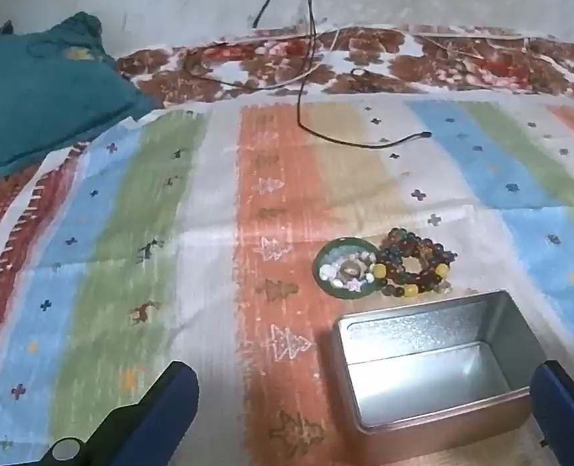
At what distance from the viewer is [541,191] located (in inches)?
19.29

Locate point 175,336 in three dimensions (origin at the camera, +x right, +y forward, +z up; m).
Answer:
(-0.104, 0.357, -0.092)

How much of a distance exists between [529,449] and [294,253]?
0.298 m

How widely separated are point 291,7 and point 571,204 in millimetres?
855

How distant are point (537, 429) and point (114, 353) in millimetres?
369

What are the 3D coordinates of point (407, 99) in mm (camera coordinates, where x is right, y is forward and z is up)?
(231, 758, 268)

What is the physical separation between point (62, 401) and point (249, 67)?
800 mm

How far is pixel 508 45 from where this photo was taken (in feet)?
3.103

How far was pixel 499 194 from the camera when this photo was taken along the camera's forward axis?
0.493m

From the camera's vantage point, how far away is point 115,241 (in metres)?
0.475

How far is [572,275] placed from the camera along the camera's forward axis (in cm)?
36.8

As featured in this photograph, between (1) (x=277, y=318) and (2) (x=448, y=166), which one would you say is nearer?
(1) (x=277, y=318)

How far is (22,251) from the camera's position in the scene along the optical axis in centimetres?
47.8

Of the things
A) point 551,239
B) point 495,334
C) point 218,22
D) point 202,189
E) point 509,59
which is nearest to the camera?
point 495,334

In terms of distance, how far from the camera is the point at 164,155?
2.082 ft

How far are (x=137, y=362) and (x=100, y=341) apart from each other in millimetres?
53

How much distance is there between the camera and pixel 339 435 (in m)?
0.270

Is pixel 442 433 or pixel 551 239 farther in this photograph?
pixel 551 239

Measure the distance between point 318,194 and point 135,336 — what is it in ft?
0.930

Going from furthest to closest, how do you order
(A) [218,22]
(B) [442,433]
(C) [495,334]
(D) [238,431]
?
1. (A) [218,22]
2. (C) [495,334]
3. (D) [238,431]
4. (B) [442,433]

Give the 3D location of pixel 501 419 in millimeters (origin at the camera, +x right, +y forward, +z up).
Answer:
(143, 230, -129)

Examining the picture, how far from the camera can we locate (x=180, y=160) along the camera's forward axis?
0.617 meters

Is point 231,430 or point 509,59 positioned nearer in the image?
point 231,430
